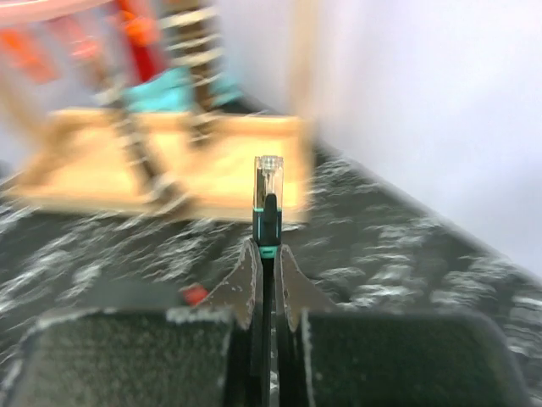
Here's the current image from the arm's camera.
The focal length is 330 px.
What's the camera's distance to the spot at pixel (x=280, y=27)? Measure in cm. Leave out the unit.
61.4
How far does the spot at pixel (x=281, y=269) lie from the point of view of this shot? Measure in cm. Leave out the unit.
10.7
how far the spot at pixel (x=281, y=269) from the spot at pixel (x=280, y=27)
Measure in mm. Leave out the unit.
618
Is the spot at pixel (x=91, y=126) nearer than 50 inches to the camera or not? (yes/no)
yes
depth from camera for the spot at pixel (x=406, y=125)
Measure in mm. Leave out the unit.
568
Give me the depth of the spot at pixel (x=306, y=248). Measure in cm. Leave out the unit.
61.6
